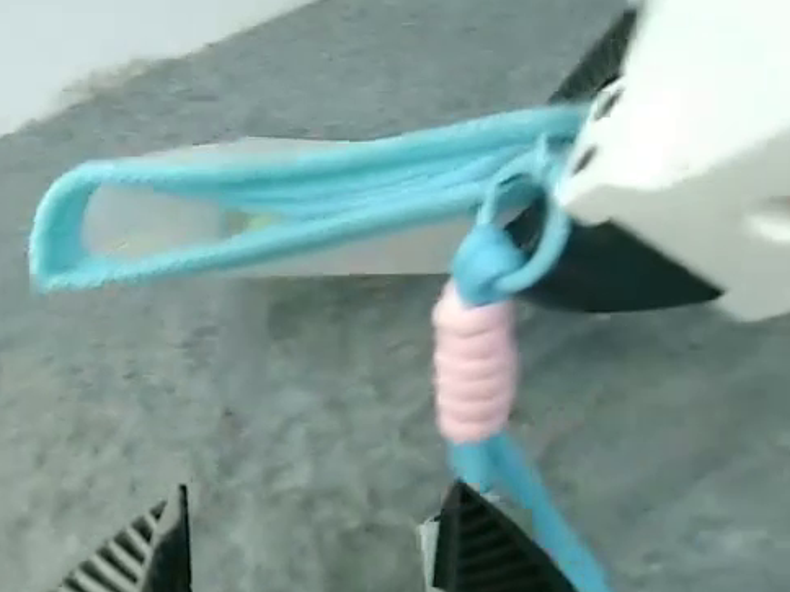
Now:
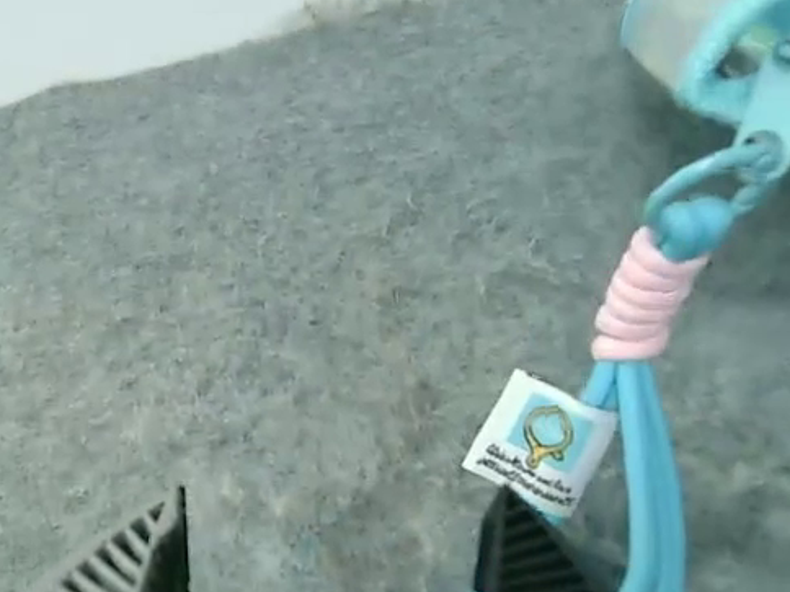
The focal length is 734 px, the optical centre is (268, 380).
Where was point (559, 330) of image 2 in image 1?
[332, 339]
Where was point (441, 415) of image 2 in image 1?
[248, 434]
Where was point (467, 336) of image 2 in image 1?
[260, 360]
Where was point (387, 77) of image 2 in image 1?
[162, 137]
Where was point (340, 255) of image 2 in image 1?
[144, 310]
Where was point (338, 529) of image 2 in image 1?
hidden
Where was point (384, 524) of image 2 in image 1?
[214, 540]
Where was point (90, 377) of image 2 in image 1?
out of view
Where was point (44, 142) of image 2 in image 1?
out of view
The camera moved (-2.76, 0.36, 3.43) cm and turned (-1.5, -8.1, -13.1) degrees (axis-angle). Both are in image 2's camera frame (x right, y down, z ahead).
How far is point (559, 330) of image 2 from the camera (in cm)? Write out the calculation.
Match in image 1: (332, 339)
Lens distortion: small
With the camera's turn undone = (332, 339) rotated by (1.5, 8.1, 13.1) degrees = (448, 347)
Shift in x = 448 - 559 = -111 px
Pixels from centre = 448 - 268 = 180 px
Depth = (focal length × move right - pixels from centre × move ahead) / shift = (734 × (-2.76) - 180 × 3.43) / (-111) = (-2025.84 - 617.4) / (-111) = -2643.24 / (-111) = 23.8 cm
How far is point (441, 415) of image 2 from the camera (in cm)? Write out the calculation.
Match in image 1: (248, 434)
Lens distortion: small
With the camera's turn undone = (248, 434) rotated by (1.5, 8.1, 13.1) degrees = (342, 421)
Shift in x = 342 - 441 = -99 px
Pixels from centre = 342 - 268 = 74 px
Depth = (focal length × move right - pixels from centre × move ahead) / shift = (734 × (-2.76) - 74 × 3.43) / (-99) = (-2025.84 - 253.82) / (-99) = -2279.66 / (-99) = 23.0 cm
